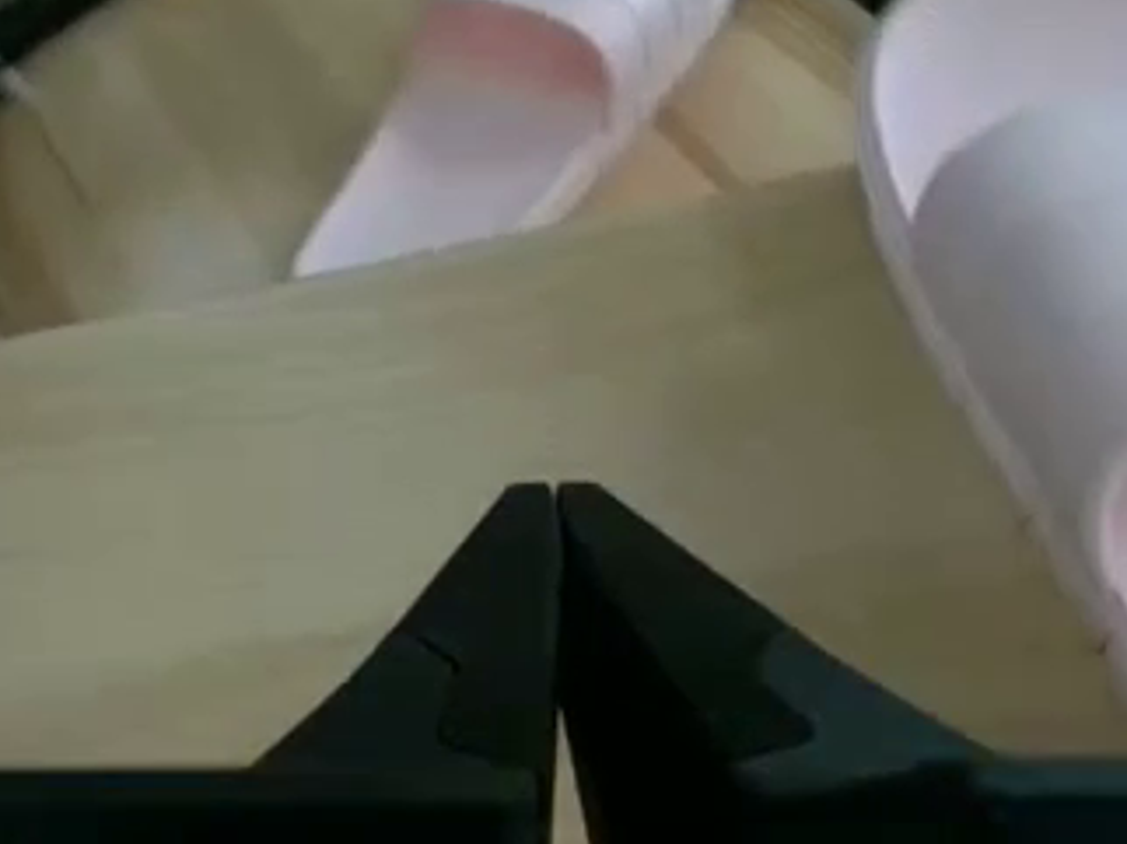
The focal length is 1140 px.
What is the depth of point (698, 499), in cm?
24.1
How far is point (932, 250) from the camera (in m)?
0.21
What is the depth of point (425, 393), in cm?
26.9
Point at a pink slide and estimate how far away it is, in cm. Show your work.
Location: (579, 15)
Endpoints: (429, 13), (618, 152)
Span in pixels = sqrt((618 - 429)**2 + (152 - 13)**2) = 235 px
Real span ~ 9.4 cm
Distance from the camera = focal length * real span / span in pixels = 1140 * 9.4 / 235 = 45.6 cm
